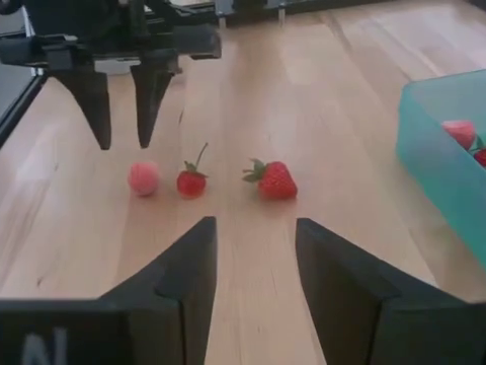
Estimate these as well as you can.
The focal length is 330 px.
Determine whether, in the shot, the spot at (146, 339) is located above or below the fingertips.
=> In the shot, the spot at (146, 339) is below the fingertips.
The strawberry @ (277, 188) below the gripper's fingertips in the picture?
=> Nope.
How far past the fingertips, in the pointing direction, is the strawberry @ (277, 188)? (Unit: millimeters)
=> 168 mm more.
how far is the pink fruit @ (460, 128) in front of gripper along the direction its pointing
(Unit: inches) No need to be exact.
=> The pink fruit @ (460, 128): 8 in.
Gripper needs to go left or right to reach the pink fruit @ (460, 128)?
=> Right, no doubt.
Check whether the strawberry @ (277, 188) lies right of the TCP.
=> yep
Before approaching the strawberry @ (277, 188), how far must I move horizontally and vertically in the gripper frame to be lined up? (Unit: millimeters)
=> The gripper should go 30 mm to the right and 49 mm down.
